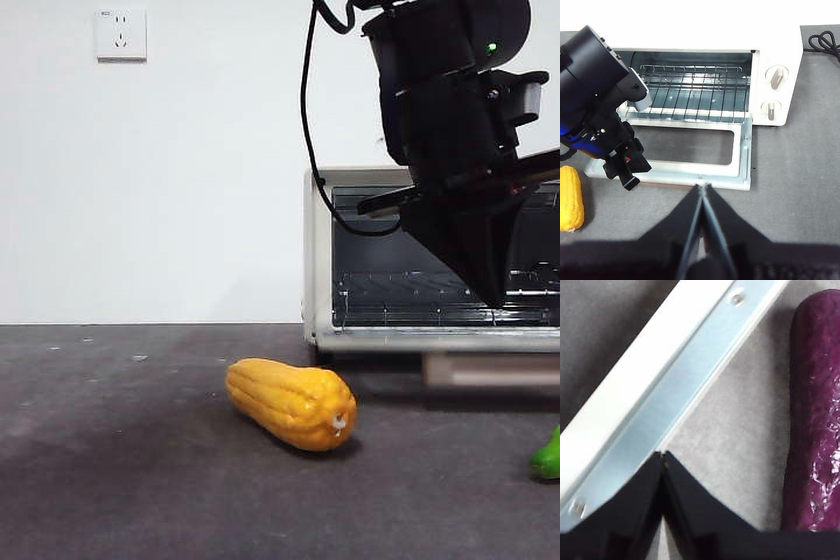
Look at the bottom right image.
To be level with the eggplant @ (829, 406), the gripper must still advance 70 mm.
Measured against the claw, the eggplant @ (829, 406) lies right.
